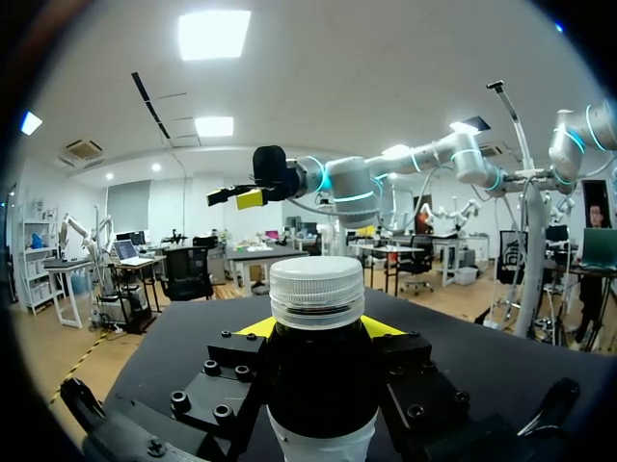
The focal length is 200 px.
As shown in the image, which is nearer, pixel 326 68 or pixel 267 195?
pixel 267 195

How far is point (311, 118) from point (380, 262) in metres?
3.082

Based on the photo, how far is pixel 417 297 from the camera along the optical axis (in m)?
2.700

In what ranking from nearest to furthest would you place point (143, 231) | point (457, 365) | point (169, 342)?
point (457, 365)
point (169, 342)
point (143, 231)

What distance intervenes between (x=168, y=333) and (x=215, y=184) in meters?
3.549

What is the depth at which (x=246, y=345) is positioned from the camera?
0.071m

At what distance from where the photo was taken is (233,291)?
2.740 meters

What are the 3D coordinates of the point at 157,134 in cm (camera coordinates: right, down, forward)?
(-195.7, -129.1, 171.2)

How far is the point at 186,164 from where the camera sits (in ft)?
8.657

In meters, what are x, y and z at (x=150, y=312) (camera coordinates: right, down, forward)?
(-1.773, 0.800, 1.558)

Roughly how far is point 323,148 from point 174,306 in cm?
304.7

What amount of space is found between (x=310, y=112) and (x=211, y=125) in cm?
115.9

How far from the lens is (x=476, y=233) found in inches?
157.01

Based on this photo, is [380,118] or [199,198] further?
[199,198]

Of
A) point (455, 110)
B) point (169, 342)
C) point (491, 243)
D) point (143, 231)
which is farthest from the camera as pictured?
point (491, 243)

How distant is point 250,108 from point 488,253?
5.798m

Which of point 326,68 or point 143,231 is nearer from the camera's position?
point 326,68

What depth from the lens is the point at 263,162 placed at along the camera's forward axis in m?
0.351

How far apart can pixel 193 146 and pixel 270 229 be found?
205.6 cm

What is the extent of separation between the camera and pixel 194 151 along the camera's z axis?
2.317m

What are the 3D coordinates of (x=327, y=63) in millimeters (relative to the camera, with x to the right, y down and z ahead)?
(95, -1440, 1214)

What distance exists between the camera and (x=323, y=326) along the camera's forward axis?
0.269ft

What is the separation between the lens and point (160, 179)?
288.9 cm
